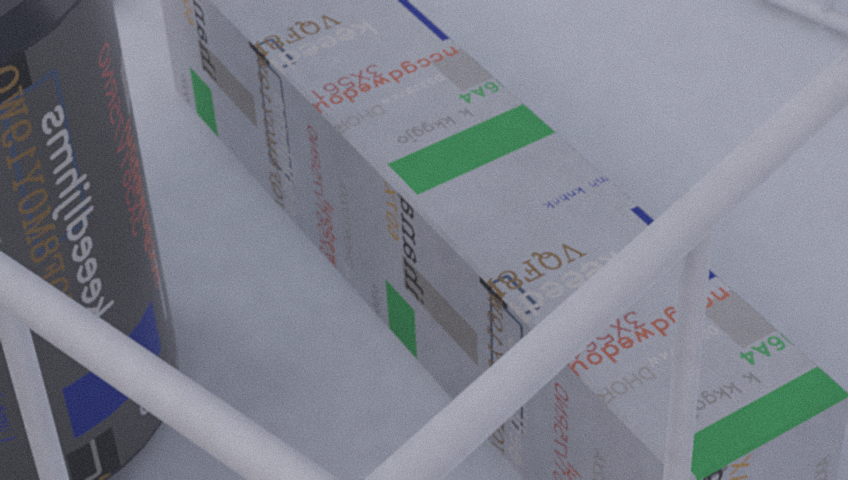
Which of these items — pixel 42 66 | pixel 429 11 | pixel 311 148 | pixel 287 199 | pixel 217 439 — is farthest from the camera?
pixel 429 11

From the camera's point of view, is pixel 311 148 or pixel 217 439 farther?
pixel 311 148

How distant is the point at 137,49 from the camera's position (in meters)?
0.462

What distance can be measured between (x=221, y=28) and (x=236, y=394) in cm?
8.2

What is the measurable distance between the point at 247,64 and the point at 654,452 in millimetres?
141

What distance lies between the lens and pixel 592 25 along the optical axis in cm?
46.2

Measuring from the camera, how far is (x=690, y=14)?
1.522 feet

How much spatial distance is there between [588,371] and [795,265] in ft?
0.323

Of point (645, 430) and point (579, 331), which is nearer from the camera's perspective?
point (579, 331)

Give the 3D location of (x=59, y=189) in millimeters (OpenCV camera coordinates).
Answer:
(-61, -8, 307)

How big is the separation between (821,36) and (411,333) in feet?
0.480

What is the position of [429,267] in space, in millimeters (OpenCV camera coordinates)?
(1, 5, 353)

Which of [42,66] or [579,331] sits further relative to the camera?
[42,66]

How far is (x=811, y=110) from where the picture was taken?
20.2 centimetres

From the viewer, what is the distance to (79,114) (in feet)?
0.999

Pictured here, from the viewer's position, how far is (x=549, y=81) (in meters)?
0.446

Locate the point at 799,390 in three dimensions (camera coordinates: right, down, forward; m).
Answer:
(0.063, 0.025, 0.309)

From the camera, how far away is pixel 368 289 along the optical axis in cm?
38.7

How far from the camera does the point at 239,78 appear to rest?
1.325 ft

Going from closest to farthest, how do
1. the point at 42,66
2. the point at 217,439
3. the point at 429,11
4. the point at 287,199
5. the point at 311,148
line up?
the point at 217,439, the point at 42,66, the point at 311,148, the point at 287,199, the point at 429,11

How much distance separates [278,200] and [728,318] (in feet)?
0.420

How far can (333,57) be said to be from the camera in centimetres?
38.2

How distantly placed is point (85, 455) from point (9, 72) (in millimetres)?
89
